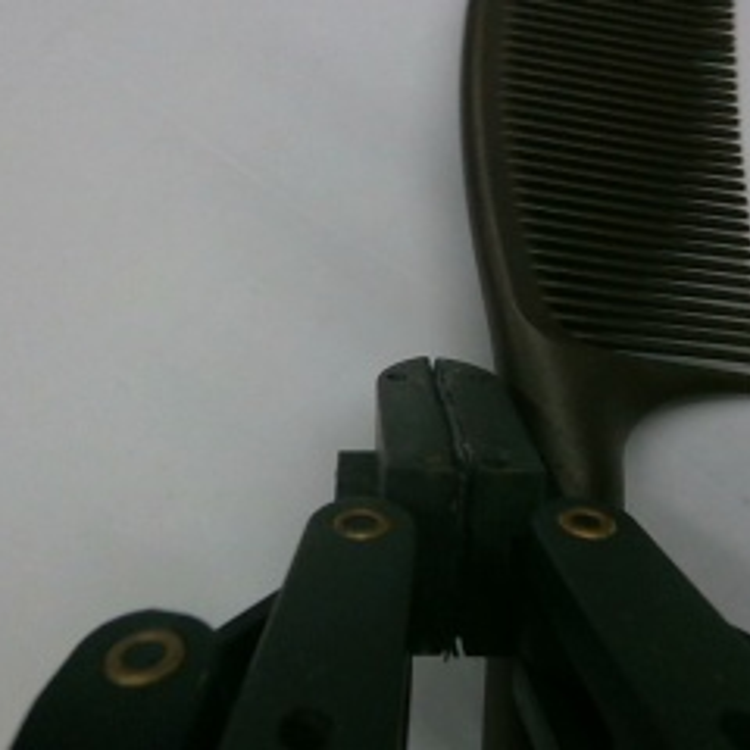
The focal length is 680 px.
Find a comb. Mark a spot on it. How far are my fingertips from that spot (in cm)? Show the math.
Where the fingertips would meet: pixel (427, 413), depth ≈ 11.2 cm
Comb: pixel (607, 198), depth ≈ 10.0 cm
Ahead = object depth − fingertip depth = 10.0 − 11.2 = -1.2 cm
Right of the fingertips ≈ 2.6 cm
Down from the fingertips ≈ -3.3 cm
Straight-line distance = √(ahead² + right² + down²) = √((-1.2)² + 2.6² + (-3.3)²) = 4.4 cm
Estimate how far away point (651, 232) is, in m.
0.098
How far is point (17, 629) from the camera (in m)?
0.115
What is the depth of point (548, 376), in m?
0.091
